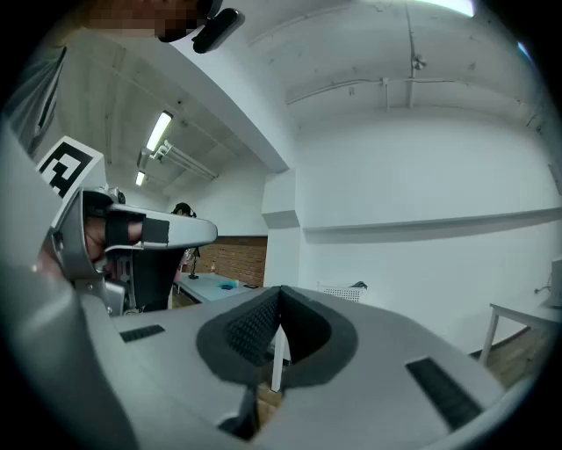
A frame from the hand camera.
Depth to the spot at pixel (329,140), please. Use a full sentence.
Looking through the camera, the spot at pixel (329,140) is about 143.0 cm away.

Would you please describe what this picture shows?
A fisheye view looks past a grey gripper with dark textured fingers into a white-walled room with ceiling lights, tables and a person in the background.

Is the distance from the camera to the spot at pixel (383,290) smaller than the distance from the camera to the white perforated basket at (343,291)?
no

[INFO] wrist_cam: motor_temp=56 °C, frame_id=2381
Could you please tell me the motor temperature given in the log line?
The motor temperature in the log line is 56 °C.

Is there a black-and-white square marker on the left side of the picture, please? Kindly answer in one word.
Yes

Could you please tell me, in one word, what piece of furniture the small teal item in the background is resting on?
Table

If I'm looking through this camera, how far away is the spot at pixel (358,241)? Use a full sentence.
The spot at pixel (358,241) sits 116.7 cm from the camera.

